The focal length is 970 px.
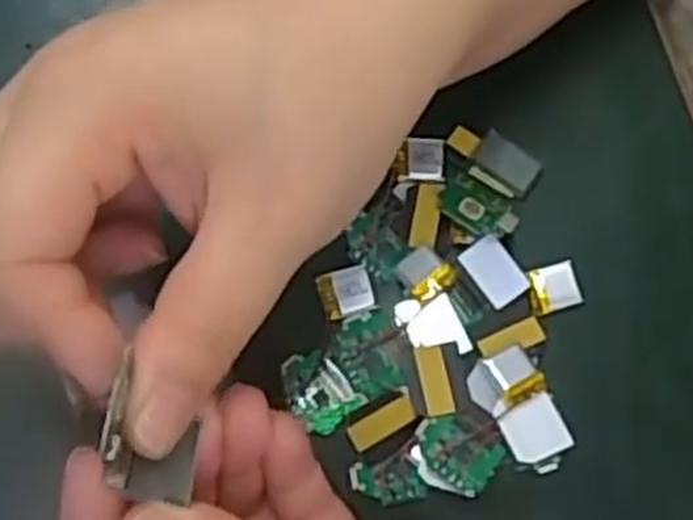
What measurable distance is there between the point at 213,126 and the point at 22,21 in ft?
0.543

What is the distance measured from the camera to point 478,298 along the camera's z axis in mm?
308

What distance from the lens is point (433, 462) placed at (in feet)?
0.943

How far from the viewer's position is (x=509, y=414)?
11.53 inches

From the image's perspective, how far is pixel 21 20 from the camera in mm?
330

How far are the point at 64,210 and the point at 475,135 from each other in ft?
0.547

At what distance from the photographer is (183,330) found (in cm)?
19.9

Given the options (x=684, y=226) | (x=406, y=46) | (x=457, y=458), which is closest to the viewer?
(x=406, y=46)

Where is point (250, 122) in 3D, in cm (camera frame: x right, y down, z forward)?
(-2.0, -2.8, 20.0)

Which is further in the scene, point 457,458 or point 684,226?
point 684,226

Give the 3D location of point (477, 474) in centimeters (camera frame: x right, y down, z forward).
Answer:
(3.9, 6.3, 28.7)

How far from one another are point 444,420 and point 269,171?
0.389ft

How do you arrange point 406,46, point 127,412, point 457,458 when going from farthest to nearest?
point 457,458
point 406,46
point 127,412

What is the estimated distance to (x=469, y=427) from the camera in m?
0.291

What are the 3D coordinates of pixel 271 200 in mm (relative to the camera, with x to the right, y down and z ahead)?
(-16, -13, 205)

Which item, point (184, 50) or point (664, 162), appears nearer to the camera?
point (184, 50)

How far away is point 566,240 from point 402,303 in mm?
59

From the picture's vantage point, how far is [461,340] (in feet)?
0.983

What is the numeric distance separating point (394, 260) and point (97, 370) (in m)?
0.132

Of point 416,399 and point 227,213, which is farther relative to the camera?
point 416,399

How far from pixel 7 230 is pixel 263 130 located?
0.178ft

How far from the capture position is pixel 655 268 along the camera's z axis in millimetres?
316

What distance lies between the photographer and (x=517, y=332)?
305mm
